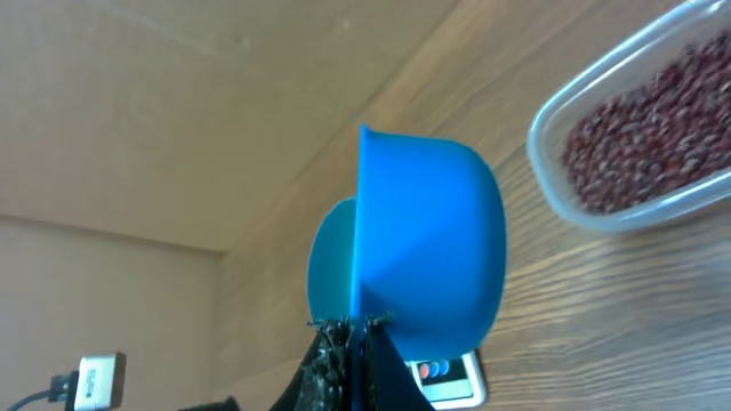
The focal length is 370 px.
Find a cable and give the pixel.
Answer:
(38, 396)

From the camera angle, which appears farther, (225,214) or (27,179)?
(225,214)

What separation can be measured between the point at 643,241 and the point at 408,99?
0.36 m

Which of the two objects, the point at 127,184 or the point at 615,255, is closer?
the point at 615,255

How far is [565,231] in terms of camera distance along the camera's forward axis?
327 mm

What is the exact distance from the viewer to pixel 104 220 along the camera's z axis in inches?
34.04

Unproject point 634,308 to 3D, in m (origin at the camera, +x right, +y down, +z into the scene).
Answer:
(0.203, 0.079, 0.274)

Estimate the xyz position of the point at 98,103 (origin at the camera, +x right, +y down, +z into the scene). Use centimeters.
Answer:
(-41.5, -15.8, 57.8)

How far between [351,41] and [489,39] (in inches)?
7.82

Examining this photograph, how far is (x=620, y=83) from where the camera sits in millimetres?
270

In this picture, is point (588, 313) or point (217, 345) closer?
point (588, 313)

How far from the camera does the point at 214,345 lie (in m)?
0.99

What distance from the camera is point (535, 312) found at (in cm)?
33.3

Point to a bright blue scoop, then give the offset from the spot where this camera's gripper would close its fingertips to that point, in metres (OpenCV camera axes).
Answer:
(433, 268), offset (0.019, -0.017, 0.004)

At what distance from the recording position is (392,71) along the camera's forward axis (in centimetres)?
59.5

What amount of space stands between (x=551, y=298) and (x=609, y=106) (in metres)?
0.17

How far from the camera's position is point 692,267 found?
253 mm

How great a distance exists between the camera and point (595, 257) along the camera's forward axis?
0.30 metres

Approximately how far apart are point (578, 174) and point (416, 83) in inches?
12.41
